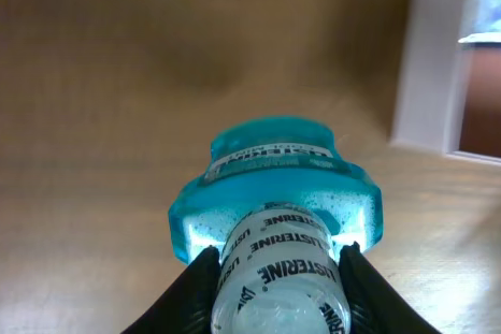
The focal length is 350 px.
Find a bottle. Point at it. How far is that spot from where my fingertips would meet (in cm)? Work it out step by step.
Where the fingertips would meet: at (280, 265), depth ≈ 9.5 cm
Bottle: at (269, 235), depth ≈ 8.5 cm
Ahead = object depth - fingertip depth = 8.5 - 9.5 = -1.0 cm
Right of the fingertips ≈ -0.3 cm
Down from the fingertips ≈ -1.1 cm
Distance = √(ahead² + right² + down²) = √((-1.0)² + (-0.3)² + (-1.1)²) = 1.5 cm
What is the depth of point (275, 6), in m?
0.30
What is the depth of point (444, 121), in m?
0.25
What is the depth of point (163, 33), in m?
0.30
